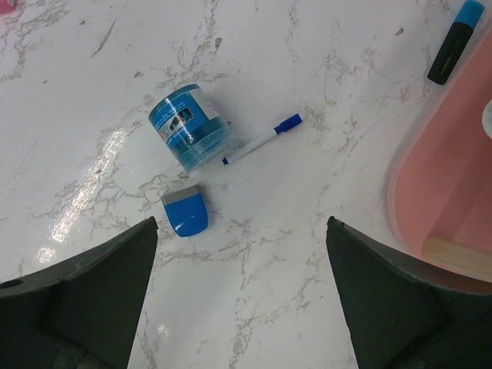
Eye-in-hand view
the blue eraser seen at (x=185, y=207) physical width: 1.6 inches
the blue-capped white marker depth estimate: 13.8 inches
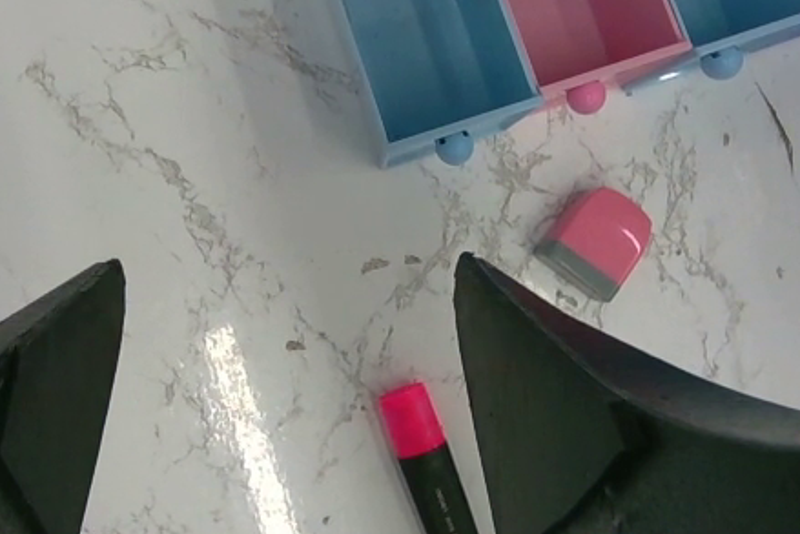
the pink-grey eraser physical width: 1.8 inches
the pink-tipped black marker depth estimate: 14.6 inches
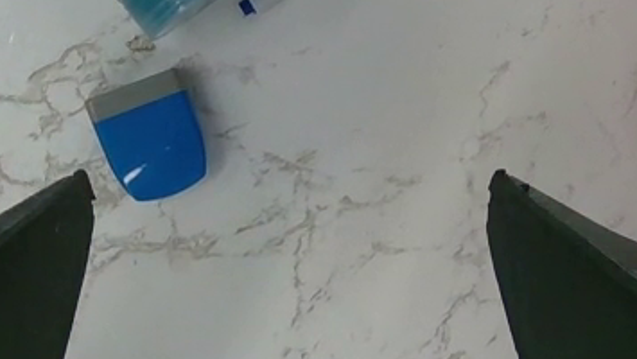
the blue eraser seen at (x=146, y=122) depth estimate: 11.9 inches
